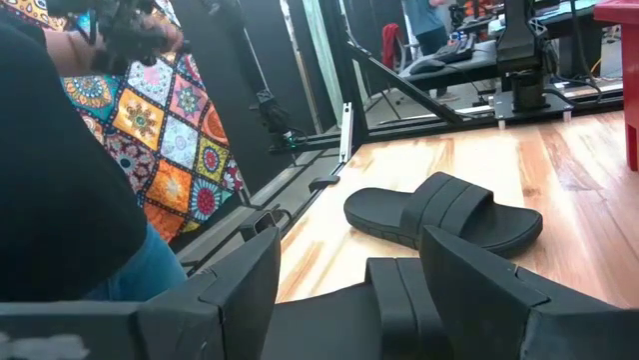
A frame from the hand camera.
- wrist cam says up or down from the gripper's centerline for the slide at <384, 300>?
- Down.
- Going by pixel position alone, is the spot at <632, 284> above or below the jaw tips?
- Below.
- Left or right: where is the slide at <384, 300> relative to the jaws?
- Right.
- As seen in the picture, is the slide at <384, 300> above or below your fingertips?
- Below.
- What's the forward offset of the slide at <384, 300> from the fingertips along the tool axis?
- 9.7 centimetres.
